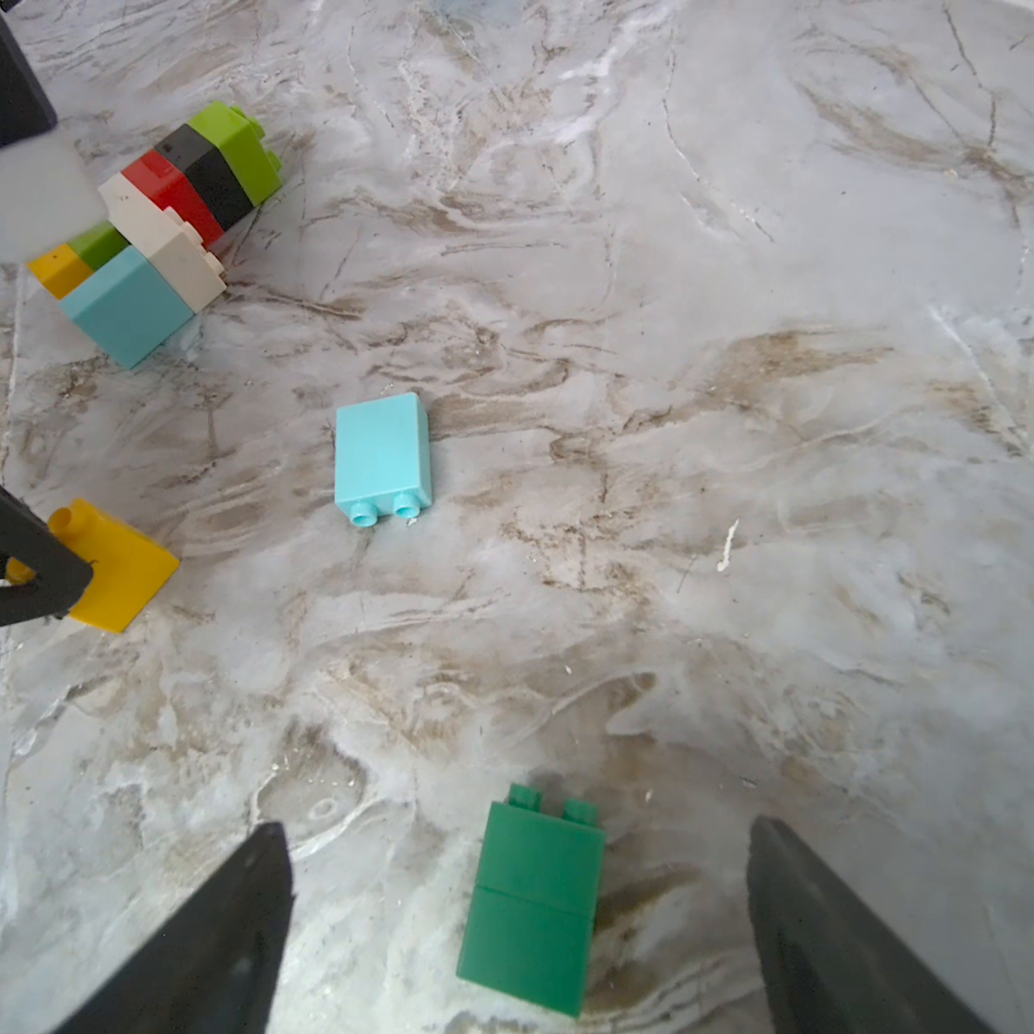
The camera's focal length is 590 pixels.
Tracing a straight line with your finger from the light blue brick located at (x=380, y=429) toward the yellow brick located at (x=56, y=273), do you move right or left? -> left
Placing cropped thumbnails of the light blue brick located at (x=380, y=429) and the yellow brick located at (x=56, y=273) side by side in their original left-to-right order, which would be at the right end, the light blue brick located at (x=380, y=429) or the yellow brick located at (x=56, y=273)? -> the light blue brick
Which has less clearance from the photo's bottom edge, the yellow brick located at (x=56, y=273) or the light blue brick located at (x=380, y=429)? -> the light blue brick
